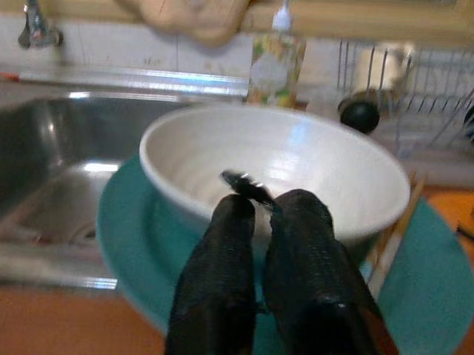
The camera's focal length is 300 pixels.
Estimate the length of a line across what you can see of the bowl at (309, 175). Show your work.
Physical size ≈ 15.1 cm
Edges: (141, 161), (408, 184)
Apparent size = √((408 − 141)² + (184 − 161)²) = 268 px
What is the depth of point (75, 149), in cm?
55.0
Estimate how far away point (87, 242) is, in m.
0.447
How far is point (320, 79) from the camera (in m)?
0.575
